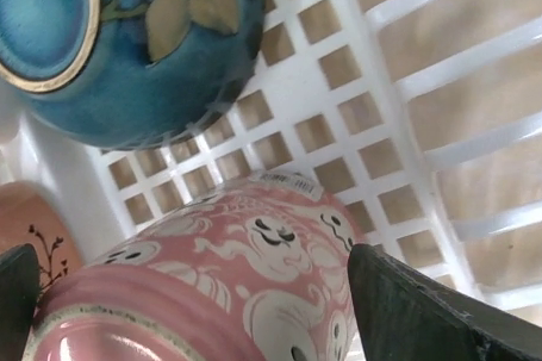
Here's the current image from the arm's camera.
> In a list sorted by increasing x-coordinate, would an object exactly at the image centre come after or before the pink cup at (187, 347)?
after
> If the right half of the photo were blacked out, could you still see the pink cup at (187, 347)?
yes
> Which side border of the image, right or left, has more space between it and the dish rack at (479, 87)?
left
